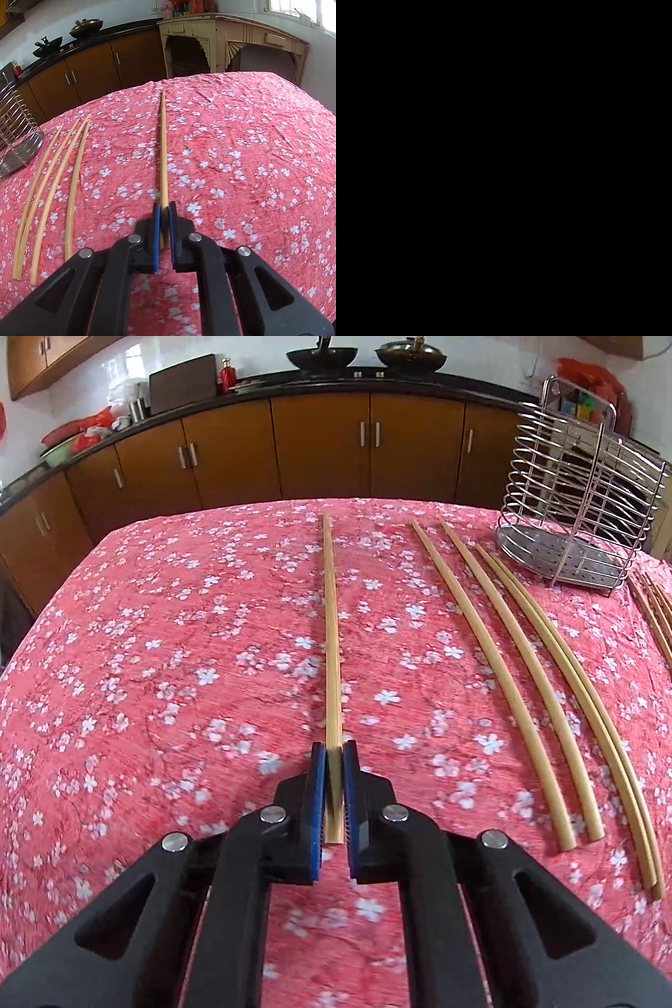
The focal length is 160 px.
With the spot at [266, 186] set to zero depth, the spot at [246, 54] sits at 93 cm.
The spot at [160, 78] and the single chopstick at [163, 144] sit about 130 cm from each other.
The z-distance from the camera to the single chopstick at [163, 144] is 17 cm.
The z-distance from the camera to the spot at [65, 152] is 19 cm.
